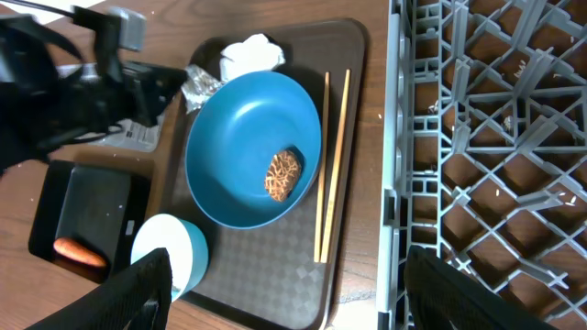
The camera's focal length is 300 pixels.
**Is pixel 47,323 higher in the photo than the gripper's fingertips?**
No.

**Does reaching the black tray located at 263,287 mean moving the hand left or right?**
That's left.

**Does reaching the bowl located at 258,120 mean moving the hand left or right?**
That's left.

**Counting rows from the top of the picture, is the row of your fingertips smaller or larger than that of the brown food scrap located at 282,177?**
The row number is larger for the fingertips.

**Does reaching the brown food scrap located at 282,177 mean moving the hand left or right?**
That's left.

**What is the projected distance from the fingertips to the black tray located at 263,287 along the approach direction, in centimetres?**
Around 20.9 cm forward.

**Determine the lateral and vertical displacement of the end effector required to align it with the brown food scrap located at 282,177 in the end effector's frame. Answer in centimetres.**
To line the gripper up with the brown food scrap located at 282,177 in its own frame, it should move 1.3 cm left and 9.8 cm down.

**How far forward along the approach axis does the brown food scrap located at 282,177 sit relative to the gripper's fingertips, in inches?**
The brown food scrap located at 282,177 is 10.1 in ahead.

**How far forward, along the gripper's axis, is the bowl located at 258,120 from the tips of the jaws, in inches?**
13.6 in.

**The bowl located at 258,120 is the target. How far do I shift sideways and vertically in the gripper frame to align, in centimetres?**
The alignment correction needed for the bowl located at 258,120 in the gripper's own frame is 5.0 cm left and 5.1 cm down.

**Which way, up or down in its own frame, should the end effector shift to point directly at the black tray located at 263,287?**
To aim directly at the black tray located at 263,287, the end effector must shift, in its own frame, down.

